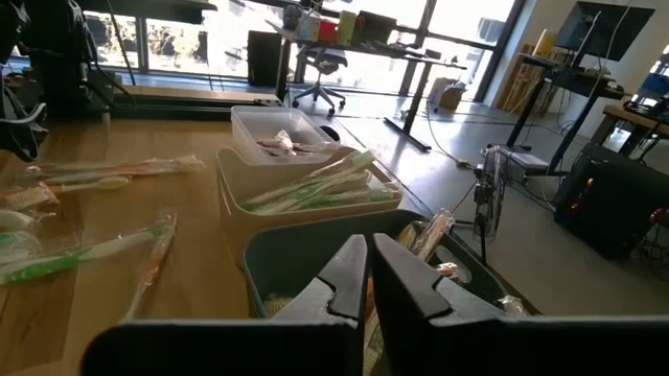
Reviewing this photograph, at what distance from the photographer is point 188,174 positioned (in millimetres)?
476

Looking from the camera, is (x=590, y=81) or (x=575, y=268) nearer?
(x=575, y=268)

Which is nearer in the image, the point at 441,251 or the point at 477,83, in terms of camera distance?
the point at 441,251

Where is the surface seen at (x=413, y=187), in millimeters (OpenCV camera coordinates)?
(512, -10, 2417)

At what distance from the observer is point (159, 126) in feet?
1.91

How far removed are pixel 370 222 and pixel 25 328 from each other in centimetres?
29.3

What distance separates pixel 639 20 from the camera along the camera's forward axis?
2.31 metres

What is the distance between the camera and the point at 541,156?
334.0 centimetres

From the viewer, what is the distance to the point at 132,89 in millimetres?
650

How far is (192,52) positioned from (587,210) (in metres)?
3.63

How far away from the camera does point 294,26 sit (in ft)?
7.52

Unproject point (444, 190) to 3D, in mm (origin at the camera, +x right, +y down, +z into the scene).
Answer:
(752, 12, 2473)

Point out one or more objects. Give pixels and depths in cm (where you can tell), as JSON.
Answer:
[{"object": "beige bin", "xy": [277, 204], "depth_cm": 40.3}, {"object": "white bin", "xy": [274, 128]}, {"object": "grey bin", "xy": [315, 265]}]

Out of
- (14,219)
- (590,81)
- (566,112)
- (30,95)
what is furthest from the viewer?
(566,112)

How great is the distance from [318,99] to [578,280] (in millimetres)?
2792

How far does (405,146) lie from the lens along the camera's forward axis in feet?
10.04

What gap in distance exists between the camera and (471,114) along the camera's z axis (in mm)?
4671

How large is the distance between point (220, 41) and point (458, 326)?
3.81 metres
